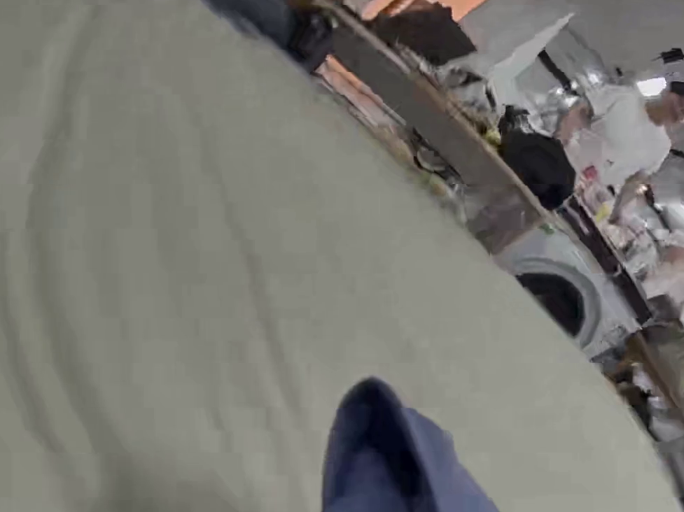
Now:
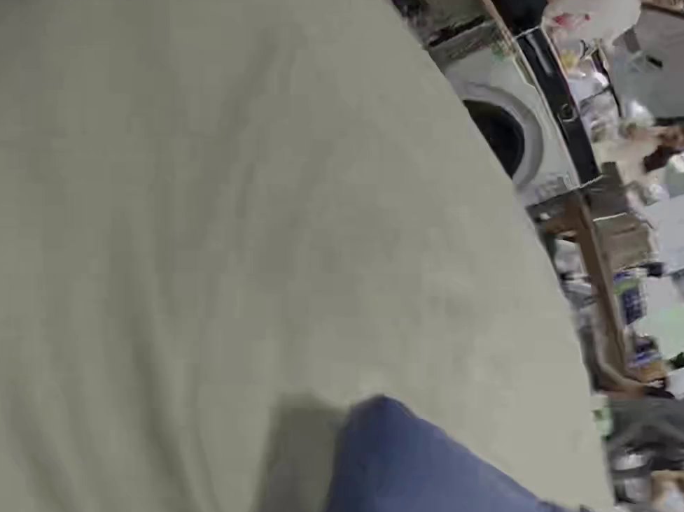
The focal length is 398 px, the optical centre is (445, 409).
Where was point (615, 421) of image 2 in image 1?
out of view
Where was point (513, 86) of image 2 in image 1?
[562, 254]
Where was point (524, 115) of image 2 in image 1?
[577, 276]
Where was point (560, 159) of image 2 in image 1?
[616, 307]
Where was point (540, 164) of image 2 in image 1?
[600, 315]
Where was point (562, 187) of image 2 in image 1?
[624, 332]
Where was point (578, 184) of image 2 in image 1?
[637, 326]
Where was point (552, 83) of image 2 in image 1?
[593, 241]
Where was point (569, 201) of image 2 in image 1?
[632, 341]
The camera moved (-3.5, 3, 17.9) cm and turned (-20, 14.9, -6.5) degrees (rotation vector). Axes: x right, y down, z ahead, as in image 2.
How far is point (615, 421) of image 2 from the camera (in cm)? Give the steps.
Match in image 1: out of view, so can't triangulate
Depth ≈ 125.7 cm
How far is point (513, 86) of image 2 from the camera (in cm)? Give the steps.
Match in image 1: (562, 254)
Lens distortion: too large to triangulate
Depth ≈ 89.7 cm
